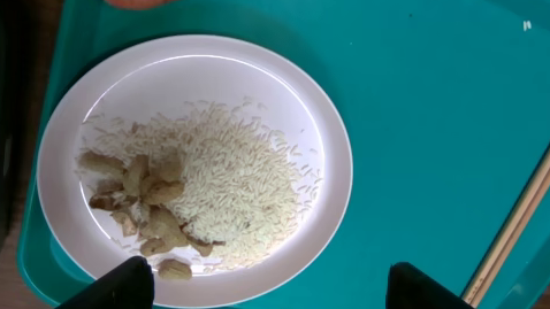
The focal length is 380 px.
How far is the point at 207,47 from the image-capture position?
20.4 cm

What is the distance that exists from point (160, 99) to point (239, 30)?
0.061 m

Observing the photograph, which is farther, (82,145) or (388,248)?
(388,248)

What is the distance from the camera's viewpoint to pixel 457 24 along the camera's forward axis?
232 mm

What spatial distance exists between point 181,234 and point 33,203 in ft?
0.291

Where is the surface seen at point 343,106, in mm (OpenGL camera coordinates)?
(44, 31, -242)

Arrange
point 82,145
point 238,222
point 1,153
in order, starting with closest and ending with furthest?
point 1,153 → point 82,145 → point 238,222

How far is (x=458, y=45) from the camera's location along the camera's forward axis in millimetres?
238

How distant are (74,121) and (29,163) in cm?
4.8

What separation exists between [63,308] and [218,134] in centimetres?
16.5

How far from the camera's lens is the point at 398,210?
0.937ft

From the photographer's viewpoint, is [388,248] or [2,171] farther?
[388,248]

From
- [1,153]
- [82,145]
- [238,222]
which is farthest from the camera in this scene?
[238,222]

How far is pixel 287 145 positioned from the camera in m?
0.240

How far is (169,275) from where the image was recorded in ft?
0.860

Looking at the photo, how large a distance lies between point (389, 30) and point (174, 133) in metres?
0.144

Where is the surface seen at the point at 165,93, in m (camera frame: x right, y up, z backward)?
(-0.064, 0.035, -0.215)

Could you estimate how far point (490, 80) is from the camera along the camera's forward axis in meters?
0.253

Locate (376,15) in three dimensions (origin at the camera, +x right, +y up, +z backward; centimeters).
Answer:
(6.1, 8.3, -22.1)

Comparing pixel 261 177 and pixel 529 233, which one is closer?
pixel 261 177

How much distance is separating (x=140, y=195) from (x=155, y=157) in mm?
24

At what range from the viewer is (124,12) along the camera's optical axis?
19.6cm

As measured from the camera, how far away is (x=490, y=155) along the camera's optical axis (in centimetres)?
28.0
